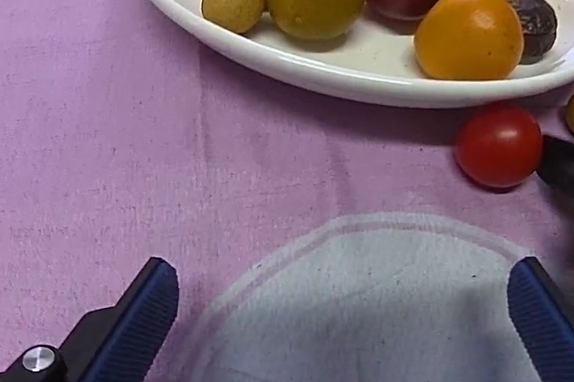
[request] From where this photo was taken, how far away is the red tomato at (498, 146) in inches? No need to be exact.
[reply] 6
